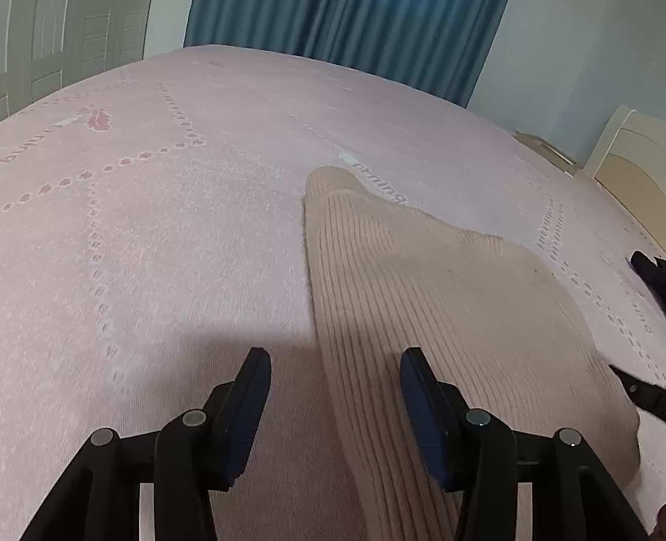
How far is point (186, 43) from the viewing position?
1676mm

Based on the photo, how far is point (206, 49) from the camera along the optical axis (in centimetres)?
106.4

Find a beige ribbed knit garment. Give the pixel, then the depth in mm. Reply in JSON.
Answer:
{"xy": [424, 307], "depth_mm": 169}

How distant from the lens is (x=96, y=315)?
0.182 m

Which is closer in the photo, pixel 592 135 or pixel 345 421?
pixel 345 421

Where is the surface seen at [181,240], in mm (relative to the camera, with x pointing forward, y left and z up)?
(252, 126, 25)

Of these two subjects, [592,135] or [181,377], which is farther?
[592,135]

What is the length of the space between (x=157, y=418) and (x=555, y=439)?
0.182m

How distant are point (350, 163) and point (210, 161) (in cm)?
19.1

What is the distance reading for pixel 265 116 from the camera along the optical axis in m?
0.524

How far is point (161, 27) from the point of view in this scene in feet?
5.336

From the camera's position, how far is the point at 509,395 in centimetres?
13.8

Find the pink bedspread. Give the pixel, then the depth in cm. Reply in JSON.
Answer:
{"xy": [129, 234], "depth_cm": 24.3}

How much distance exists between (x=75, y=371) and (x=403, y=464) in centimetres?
19.1

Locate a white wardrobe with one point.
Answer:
(24,28)

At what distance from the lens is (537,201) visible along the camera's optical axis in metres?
0.614

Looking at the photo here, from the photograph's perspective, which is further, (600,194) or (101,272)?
(600,194)

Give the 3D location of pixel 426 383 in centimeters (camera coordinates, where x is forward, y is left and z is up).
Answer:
(9.6, -2.9, -3.5)

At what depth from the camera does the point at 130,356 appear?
0.562 feet

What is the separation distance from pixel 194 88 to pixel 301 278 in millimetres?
595
